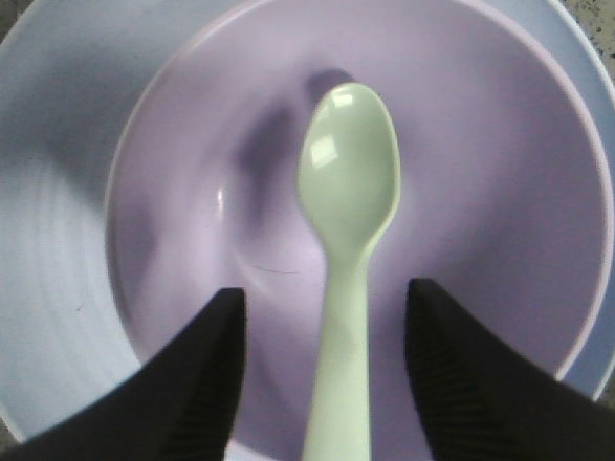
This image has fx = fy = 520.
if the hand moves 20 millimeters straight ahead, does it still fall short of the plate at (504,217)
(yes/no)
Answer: yes
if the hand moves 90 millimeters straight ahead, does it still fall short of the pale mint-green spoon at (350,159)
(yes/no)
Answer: no
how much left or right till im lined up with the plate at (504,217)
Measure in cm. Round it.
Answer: 6 centimeters to the right
